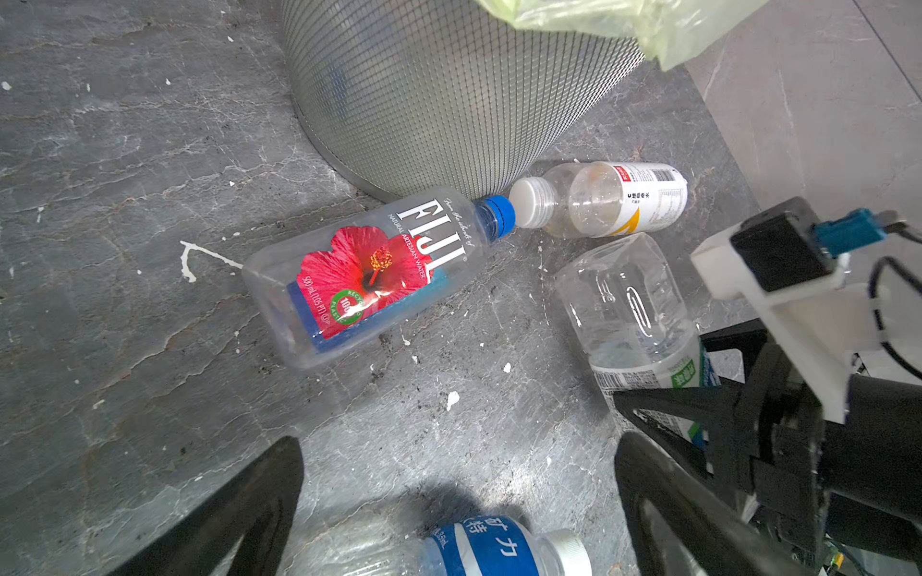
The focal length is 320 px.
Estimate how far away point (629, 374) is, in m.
0.226
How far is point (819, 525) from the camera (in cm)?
15.2
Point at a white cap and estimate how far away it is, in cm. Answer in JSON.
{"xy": [533, 197], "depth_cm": 26.1}
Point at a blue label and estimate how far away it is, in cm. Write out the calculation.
Pixel: (481, 545)
Edges: (438, 546), (528, 546)
Apparent size = 528 - 438 = 90 px
Real size ≈ 4.7 cm
Depth = focal length · real size / apparent size = 320 · 4.7 / 90 = 16.7 cm
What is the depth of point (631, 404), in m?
0.225
